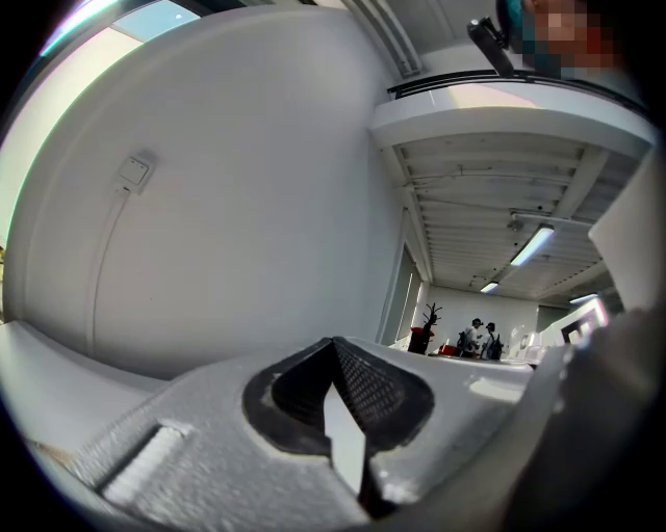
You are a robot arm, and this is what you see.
1. depth from camera for the spot at 335,288
91.0 cm, roughly.
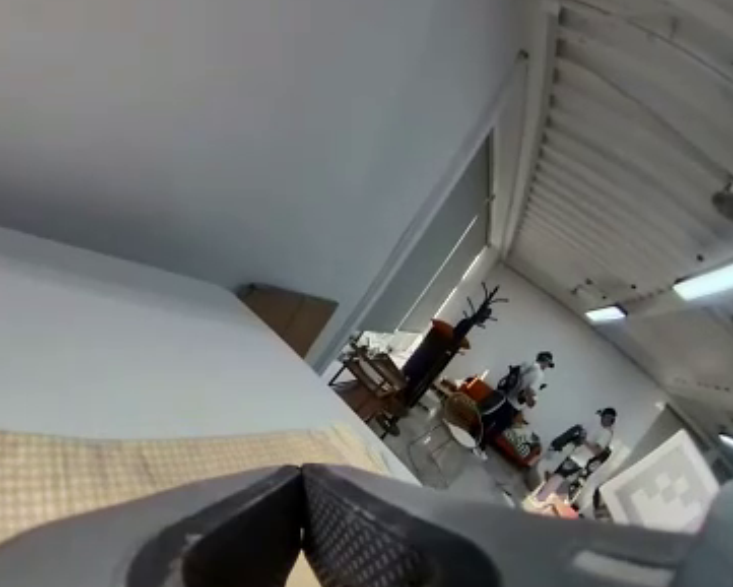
2. depth from camera for the spot at 356,171
94.5 cm, roughly.
